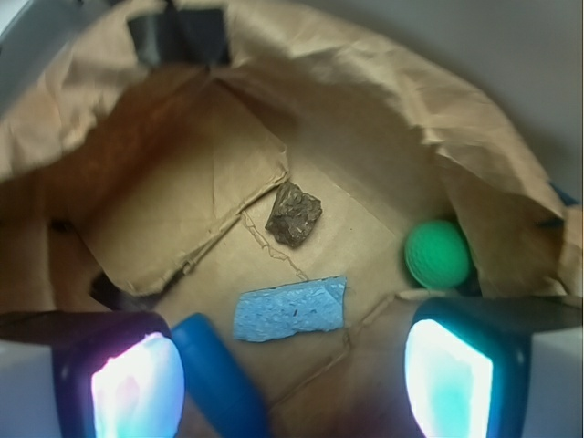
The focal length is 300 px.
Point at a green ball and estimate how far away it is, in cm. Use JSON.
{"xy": [438, 255], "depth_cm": 16.2}
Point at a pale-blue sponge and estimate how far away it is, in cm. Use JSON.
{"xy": [290, 309], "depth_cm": 17.6}
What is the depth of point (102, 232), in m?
0.210
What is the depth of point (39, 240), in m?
0.152
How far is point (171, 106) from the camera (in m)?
0.213
